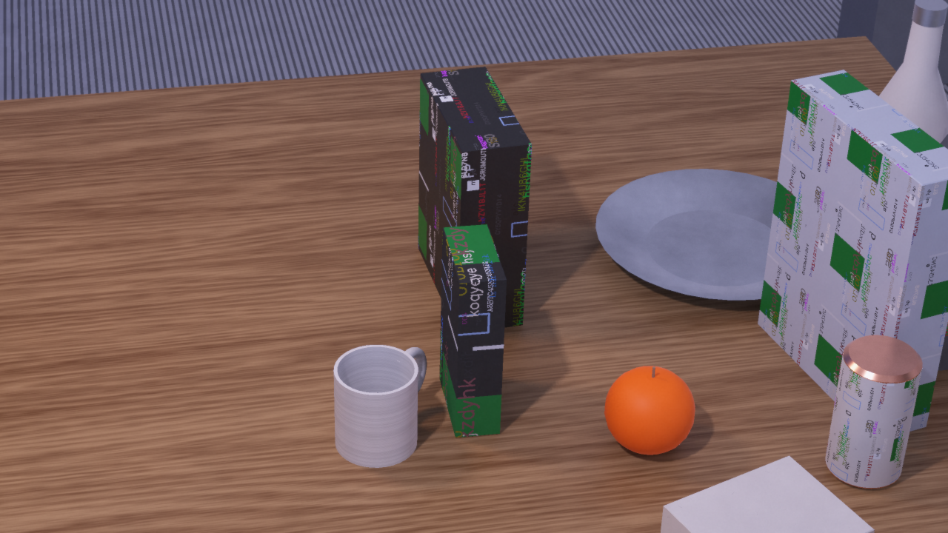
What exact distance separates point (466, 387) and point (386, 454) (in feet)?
0.296

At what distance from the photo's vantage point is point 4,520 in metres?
1.525

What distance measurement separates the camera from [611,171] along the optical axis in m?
2.029

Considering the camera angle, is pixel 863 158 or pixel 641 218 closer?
pixel 863 158

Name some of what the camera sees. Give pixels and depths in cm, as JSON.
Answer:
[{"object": "mug", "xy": [381, 415], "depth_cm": 156.4}]

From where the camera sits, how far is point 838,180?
160.8 cm

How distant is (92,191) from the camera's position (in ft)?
6.446

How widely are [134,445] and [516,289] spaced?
39.0cm

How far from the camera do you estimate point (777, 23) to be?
150.16 inches

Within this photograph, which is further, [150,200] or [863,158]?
[150,200]

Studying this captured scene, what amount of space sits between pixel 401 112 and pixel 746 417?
65.0 centimetres

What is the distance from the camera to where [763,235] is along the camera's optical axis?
6.300 feet

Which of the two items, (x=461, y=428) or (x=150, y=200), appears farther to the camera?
(x=150, y=200)

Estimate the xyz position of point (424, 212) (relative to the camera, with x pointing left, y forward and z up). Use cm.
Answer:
(5.0, 183.8, 5.4)

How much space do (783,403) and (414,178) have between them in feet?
1.712

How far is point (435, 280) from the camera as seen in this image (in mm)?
1825

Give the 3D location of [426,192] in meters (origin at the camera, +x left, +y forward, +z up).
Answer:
(0.047, 1.817, 0.073)

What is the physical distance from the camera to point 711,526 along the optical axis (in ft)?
4.851
